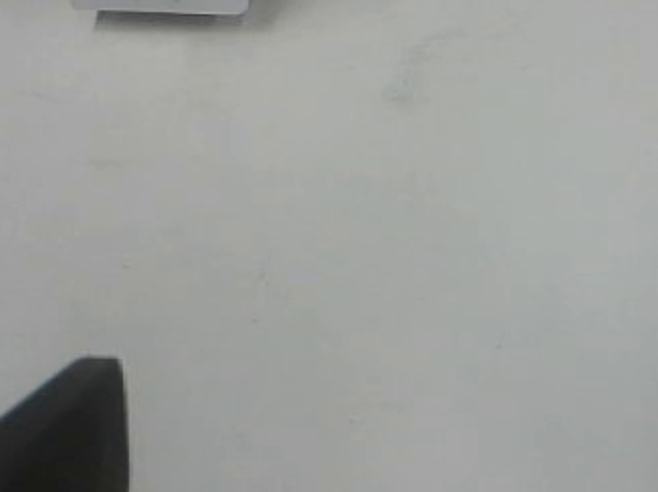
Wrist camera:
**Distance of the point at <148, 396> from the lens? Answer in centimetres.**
roughly 41.3 centimetres

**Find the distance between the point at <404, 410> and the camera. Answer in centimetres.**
roughly 39.8 centimetres

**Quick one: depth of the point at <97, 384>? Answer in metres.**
roughly 0.110 metres

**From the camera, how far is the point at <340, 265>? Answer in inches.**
roughly 17.4 inches

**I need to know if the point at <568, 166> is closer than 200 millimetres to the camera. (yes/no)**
no

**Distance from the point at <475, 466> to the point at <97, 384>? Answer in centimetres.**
roughly 29.1 centimetres

